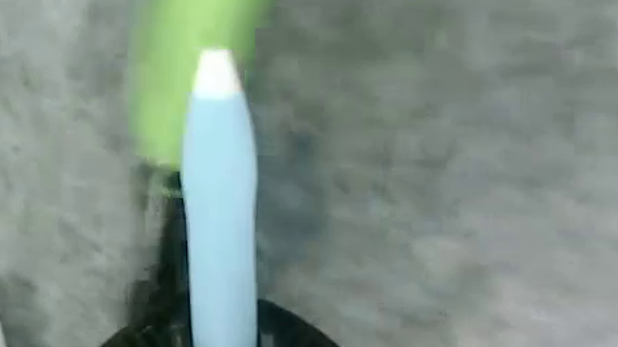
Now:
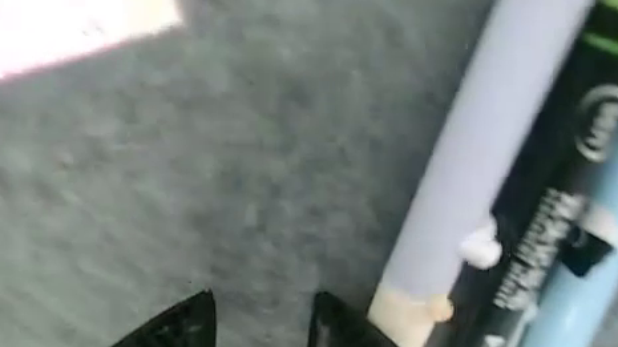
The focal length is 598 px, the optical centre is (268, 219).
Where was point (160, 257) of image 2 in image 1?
out of view
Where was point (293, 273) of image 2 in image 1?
out of view
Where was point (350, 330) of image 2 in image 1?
on the gripper
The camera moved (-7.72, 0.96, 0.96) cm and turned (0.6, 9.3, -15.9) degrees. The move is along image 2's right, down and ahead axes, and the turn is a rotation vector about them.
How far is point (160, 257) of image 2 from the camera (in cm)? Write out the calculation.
Same point in image 1: out of view, so can't triangulate
Depth ≈ 12.0 cm
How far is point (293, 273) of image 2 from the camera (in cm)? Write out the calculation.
Same point in image 1: out of view, so can't triangulate
Depth ≈ 12.0 cm
